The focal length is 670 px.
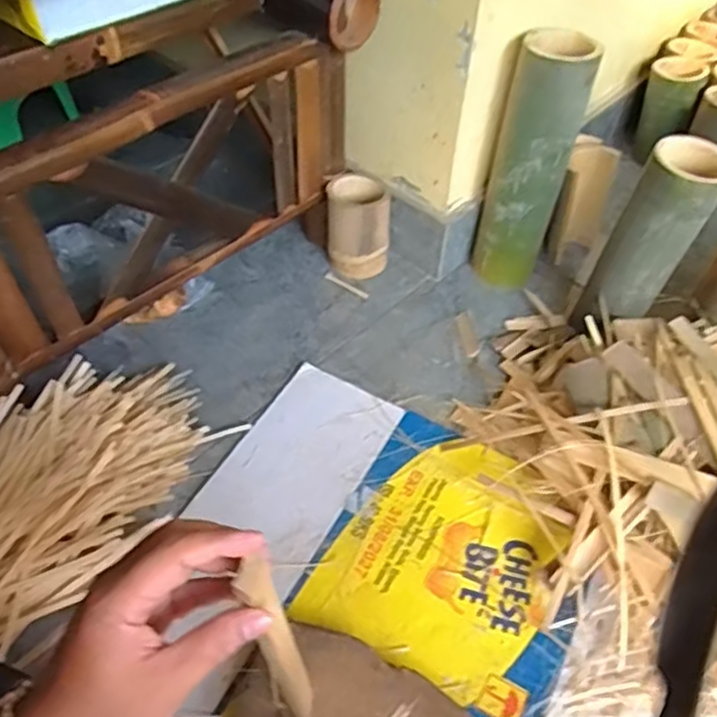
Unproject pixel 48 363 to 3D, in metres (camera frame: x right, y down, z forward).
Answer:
(-0.336, 0.006, 0.721)

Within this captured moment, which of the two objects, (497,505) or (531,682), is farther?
(497,505)

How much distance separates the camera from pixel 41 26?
59.9cm

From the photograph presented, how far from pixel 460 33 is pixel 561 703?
688mm

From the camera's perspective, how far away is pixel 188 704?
22.90 inches

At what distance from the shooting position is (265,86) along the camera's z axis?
760mm

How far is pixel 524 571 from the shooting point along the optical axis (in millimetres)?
681

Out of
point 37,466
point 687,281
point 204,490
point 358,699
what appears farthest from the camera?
point 687,281

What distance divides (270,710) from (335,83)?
2.283 feet

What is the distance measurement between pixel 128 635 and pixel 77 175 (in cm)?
46.0

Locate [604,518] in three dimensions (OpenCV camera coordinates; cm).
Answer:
(24.7, 16.1, 66.8)

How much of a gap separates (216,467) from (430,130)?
492mm

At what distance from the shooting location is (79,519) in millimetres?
646

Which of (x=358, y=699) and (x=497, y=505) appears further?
(x=497, y=505)

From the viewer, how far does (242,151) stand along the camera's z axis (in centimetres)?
114.0

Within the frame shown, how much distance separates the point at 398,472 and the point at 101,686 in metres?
0.462

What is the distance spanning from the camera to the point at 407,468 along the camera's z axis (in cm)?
75.6

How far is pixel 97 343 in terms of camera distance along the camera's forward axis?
0.848 metres

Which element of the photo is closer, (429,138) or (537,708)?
(537,708)

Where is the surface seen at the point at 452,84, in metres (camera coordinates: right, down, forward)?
(0.111, -0.322, 0.782)

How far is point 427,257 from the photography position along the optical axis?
0.945 meters

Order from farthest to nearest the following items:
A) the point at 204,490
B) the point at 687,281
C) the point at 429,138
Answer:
the point at 687,281, the point at 429,138, the point at 204,490

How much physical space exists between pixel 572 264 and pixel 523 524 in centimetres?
48.5
